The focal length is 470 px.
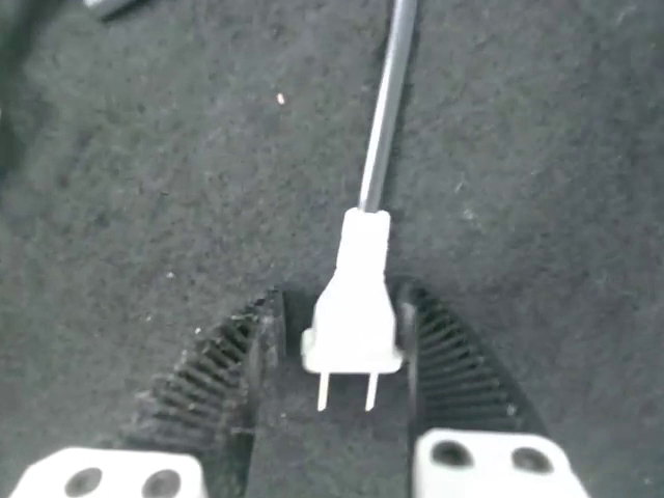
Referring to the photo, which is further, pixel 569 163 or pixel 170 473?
pixel 569 163

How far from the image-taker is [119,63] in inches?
3.77

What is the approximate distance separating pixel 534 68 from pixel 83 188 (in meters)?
0.100

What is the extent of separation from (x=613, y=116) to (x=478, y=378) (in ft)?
0.207

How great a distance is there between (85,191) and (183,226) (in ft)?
0.073

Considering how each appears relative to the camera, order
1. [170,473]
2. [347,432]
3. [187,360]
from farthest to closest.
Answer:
[347,432] > [187,360] > [170,473]

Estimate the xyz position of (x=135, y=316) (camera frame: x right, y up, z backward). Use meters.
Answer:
(-0.047, -0.018, -0.116)

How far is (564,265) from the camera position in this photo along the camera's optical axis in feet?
0.374

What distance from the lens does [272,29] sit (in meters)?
0.094

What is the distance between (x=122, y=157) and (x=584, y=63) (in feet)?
0.325

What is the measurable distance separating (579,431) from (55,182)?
0.149 metres

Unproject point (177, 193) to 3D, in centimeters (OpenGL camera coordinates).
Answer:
(-3.3, 1.1, -10.6)

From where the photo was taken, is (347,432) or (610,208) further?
(347,432)

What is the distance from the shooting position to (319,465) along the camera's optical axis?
13.4cm

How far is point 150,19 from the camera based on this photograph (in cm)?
9.3

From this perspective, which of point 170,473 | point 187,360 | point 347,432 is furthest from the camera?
point 347,432

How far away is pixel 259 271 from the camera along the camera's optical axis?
0.113 m

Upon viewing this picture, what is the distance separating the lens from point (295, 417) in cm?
12.8

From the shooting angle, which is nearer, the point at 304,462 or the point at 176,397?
the point at 176,397

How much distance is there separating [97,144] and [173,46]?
0.088ft

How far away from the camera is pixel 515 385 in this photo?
0.091 meters

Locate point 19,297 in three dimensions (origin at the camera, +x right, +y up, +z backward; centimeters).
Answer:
(-7.4, -1.3, -11.4)

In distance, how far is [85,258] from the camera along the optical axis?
111 millimetres
